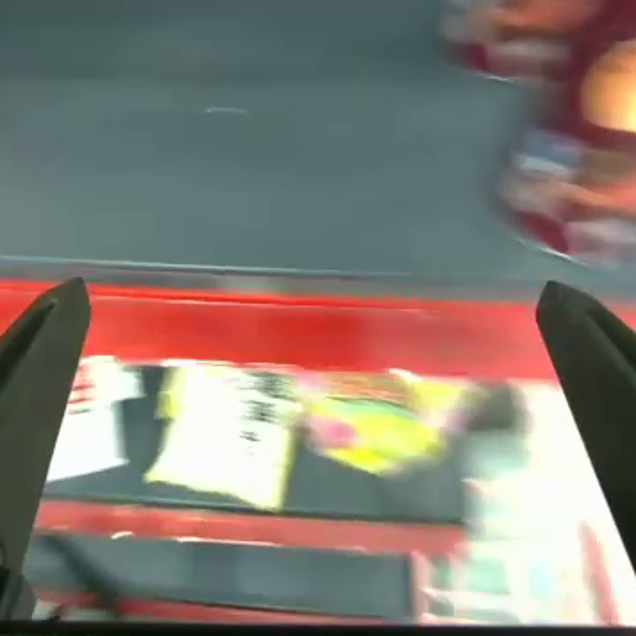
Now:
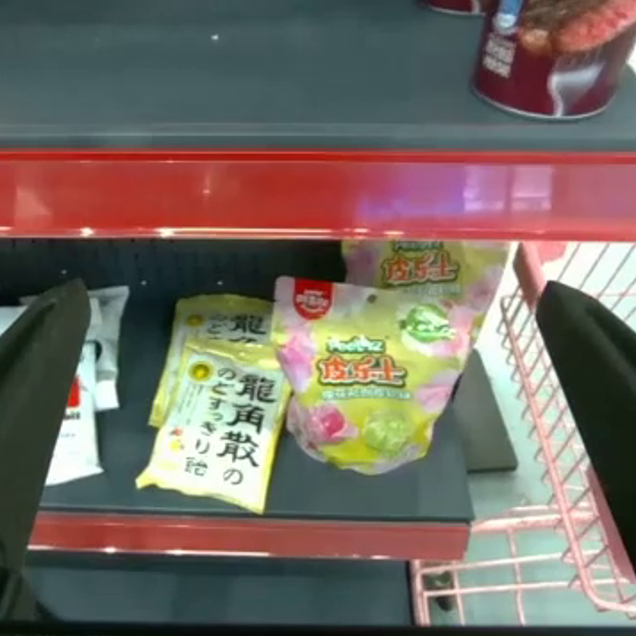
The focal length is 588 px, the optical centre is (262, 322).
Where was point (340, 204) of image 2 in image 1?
[353, 346]
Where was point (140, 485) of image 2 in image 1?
[152, 480]
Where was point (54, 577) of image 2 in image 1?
hidden
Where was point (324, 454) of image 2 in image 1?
[335, 456]
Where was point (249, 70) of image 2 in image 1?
[257, 167]
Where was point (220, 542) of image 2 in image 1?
[230, 532]
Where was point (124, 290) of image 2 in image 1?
hidden
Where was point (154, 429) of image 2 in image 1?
[163, 422]
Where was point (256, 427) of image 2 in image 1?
[265, 426]
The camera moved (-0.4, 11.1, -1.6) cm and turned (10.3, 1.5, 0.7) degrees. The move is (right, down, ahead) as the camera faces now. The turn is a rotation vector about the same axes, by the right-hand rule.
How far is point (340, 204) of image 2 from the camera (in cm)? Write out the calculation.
In image 1: (353, 346)
Lens distortion: small
Corrected for the turn = (353, 346) rotated by (-10.3, -1.5, -0.7) degrees = (340, 452)
Disparity in y = 452 − 204 = 248 px
Pixels from centre = 452 − 322 = 130 px
Depth = (focal length × move down − pixels from centre × move ahead) ÷ disparity = (588 × 11.1 − 130 × (-1.6)) ÷ 248 = (6526.8 − (-208)) ÷ 248 = 6734.8 ÷ 248 = 27.2 cm
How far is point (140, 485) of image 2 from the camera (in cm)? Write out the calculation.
In image 1: (152, 480)
Lens distortion: small
Corrected for the turn = (152, 480) rotated by (-10.3, -1.5, -0.7) degrees = (131, 603)
Disparity in y = 603 − 485 = 118 px
Pixels from centre = 603 − 322 = 281 px
Depth = (focal length × move down − pixels from centre × move ahead) ÷ disparity = (588 × 11.1 − 281 × (-1.6)) ÷ 118 = (6526.8 − (-449.6)) ÷ 118 = 6976.4 ÷ 118 = 59.1 cm
